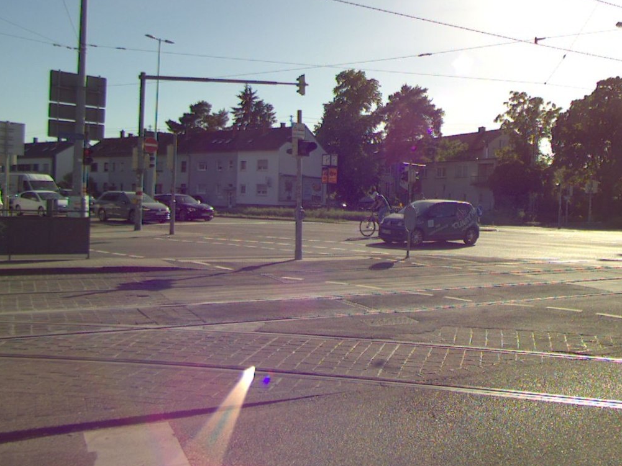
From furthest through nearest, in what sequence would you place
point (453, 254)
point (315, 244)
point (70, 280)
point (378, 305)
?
point (315, 244) > point (453, 254) > point (70, 280) > point (378, 305)

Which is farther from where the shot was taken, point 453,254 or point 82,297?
point 453,254

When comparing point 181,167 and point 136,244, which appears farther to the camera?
point 181,167

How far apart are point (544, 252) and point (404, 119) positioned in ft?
197

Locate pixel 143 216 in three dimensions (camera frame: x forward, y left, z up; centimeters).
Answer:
(2993, 781, 79)

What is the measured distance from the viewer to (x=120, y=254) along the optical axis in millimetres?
15062

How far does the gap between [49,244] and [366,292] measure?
276 inches

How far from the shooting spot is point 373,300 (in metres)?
9.09

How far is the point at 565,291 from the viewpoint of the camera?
32.8ft

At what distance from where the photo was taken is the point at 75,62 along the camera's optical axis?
1055 inches

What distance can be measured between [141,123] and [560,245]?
54.6 ft

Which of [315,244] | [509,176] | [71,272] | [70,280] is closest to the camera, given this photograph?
[70,280]

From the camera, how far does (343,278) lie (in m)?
11.5

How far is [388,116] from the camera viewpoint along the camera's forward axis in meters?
77.4

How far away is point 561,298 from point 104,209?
1040 inches

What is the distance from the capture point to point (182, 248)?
647 inches

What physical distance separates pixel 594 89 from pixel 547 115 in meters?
5.94

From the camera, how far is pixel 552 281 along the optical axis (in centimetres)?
1126

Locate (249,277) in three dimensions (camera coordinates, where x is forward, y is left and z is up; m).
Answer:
(11.76, 1.12, -0.78)

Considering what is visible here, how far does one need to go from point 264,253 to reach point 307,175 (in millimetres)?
58401

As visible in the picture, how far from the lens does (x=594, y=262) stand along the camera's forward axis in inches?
588

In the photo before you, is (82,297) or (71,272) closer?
(82,297)

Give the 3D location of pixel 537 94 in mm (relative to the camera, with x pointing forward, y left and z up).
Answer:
(61109, -23596, 13947)
